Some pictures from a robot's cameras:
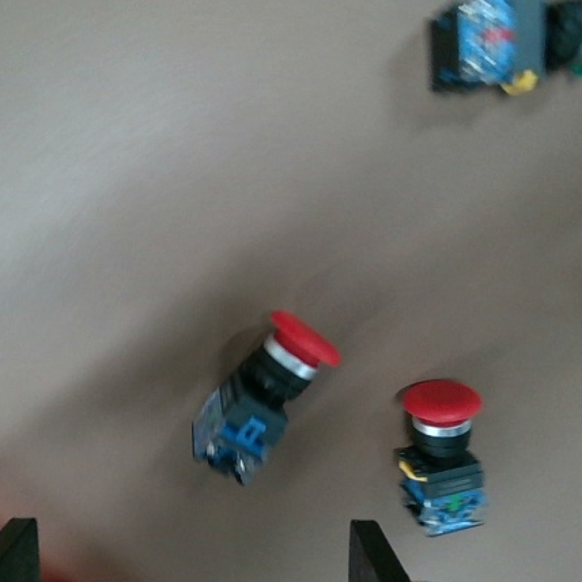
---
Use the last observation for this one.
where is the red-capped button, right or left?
right
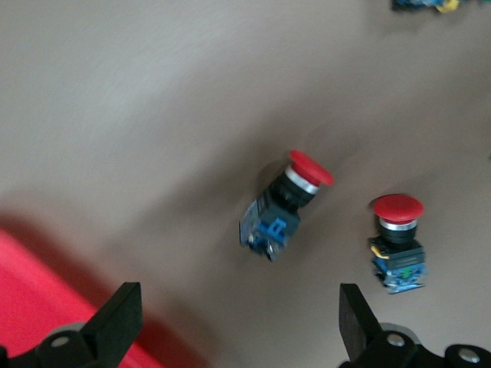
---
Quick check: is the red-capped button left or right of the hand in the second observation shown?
right
